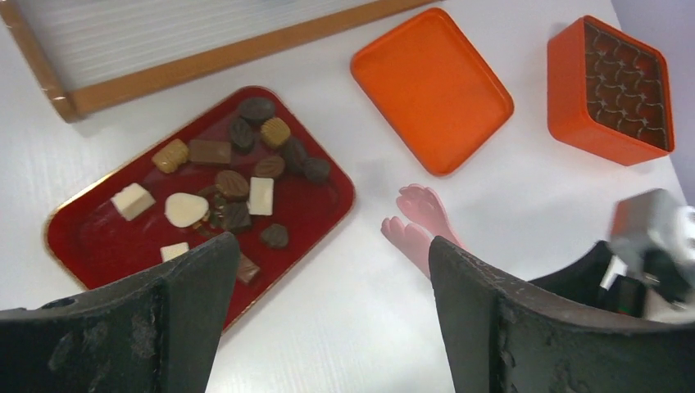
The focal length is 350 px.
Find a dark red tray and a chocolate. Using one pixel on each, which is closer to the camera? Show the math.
Dark red tray: at (105, 247), depth ≈ 29.9 cm
Chocolate: at (274, 235), depth ≈ 33.9 cm
Comparison: 29.9 < 33.9
Answer: dark red tray
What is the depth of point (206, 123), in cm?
34.3
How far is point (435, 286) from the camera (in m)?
0.137
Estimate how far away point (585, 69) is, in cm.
50.8
